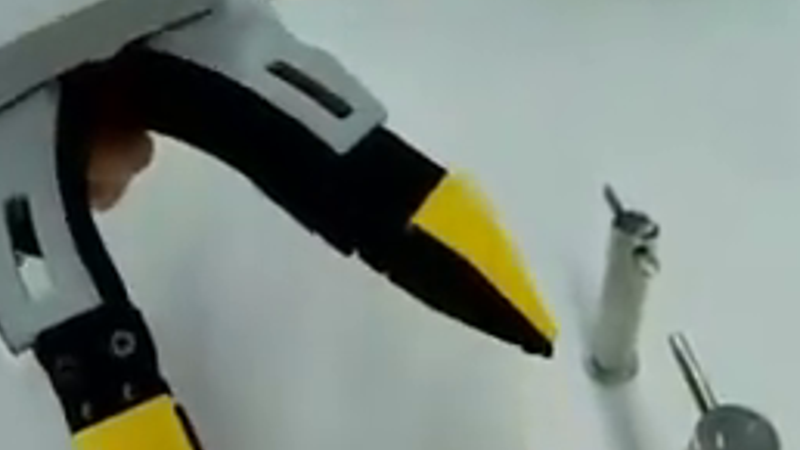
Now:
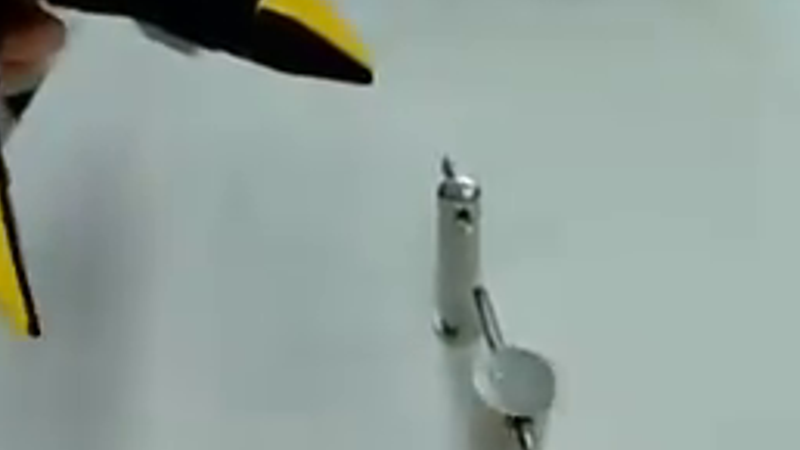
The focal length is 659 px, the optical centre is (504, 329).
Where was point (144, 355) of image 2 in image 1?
[253, 396]
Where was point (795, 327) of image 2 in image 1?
out of view
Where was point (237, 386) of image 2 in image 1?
[367, 433]
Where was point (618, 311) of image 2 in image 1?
[768, 348]
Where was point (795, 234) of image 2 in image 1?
out of view
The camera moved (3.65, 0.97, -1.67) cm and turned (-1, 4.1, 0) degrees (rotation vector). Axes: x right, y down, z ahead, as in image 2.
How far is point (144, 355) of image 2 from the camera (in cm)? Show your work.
Match in image 1: (253, 396)
Lens distortion: too large to triangulate
Depth by eye ≈ 22.7 cm
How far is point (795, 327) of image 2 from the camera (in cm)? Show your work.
Match in image 1: out of view, so can't triangulate
Depth by eye ≈ 25.3 cm
